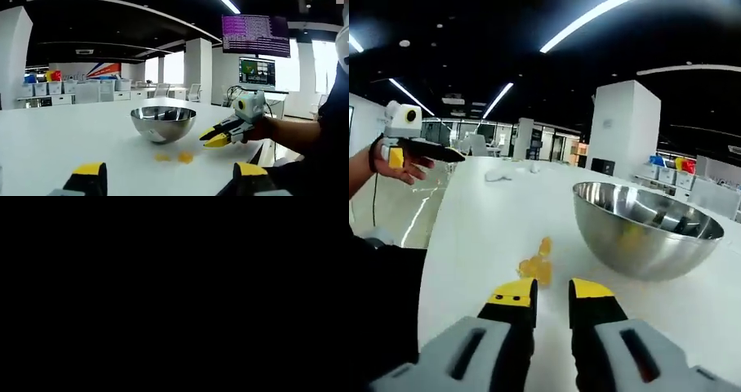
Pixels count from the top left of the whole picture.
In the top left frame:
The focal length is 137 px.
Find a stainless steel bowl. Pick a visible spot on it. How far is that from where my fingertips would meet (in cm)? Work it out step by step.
Where the fingertips would meet: at (168, 152), depth ≈ 12.4 cm
Stainless steel bowl: at (163, 122), depth ≈ 31.9 cm
Forward = object depth − fingertip depth = 31.9 − 12.4 = 19.5 cm
Right of the fingertips ≈ -1.5 cm
Down from the fingertips ≈ 0.4 cm
Total distance = √(forward² + right² + down²) = √(19.5² + (-1.5)² + 0.4²) = 19.6 cm
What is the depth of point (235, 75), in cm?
452.6
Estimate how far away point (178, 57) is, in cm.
554.3
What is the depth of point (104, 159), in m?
0.276
